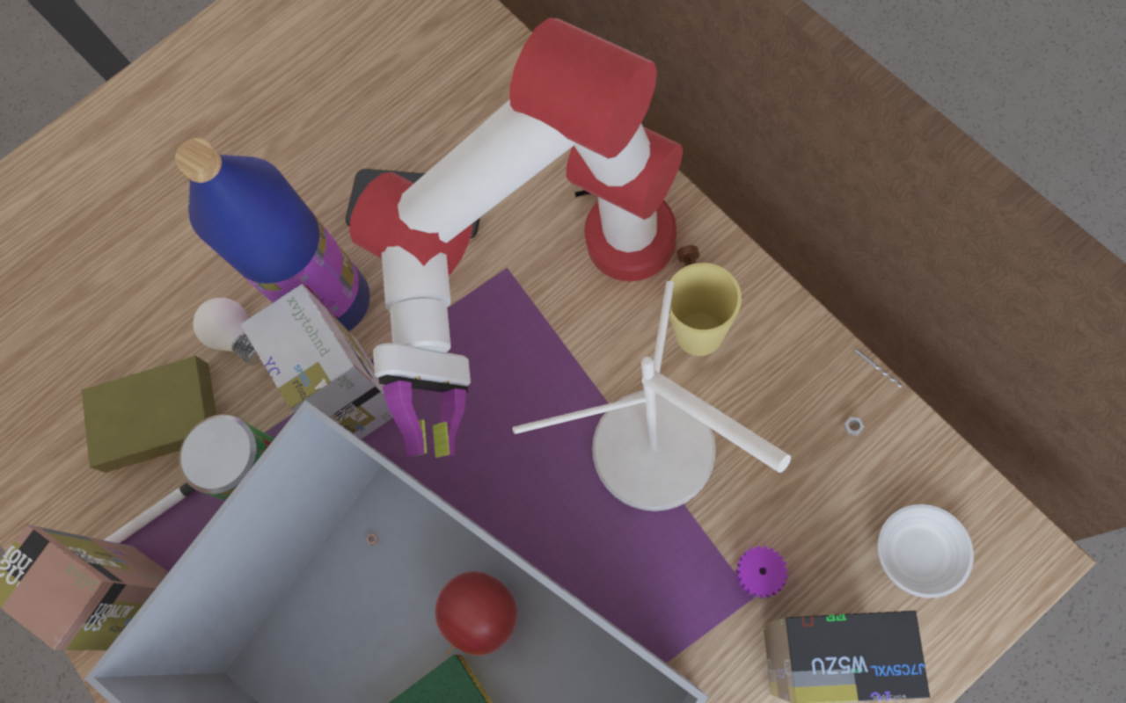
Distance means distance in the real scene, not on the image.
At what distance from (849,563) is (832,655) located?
0.661ft

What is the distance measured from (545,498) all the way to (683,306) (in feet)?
0.764

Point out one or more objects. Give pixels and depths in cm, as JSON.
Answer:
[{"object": "cup", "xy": [703, 307], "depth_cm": 91.1}, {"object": "bottle", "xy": [268, 230], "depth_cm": 78.4}]

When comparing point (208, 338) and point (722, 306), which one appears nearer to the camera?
point (722, 306)

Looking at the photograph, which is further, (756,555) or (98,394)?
(98,394)

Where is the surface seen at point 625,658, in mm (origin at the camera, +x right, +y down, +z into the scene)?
(58, 285, 867)

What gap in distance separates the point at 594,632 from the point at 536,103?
0.494 meters

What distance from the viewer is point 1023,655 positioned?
1.691m

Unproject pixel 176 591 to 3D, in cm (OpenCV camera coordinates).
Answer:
(-30.3, 18.8, 73.2)

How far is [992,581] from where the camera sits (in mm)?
858

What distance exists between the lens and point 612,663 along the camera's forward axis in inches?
34.14

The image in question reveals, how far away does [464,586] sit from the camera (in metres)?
0.835

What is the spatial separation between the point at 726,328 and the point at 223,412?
537 millimetres

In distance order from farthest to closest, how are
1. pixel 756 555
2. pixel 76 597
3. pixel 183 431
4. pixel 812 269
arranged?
1. pixel 812 269
2. pixel 183 431
3. pixel 756 555
4. pixel 76 597

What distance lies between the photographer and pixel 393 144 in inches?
42.14

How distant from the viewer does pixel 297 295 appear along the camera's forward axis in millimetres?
845

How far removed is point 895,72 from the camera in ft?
6.839

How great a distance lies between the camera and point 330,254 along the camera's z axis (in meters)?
0.894
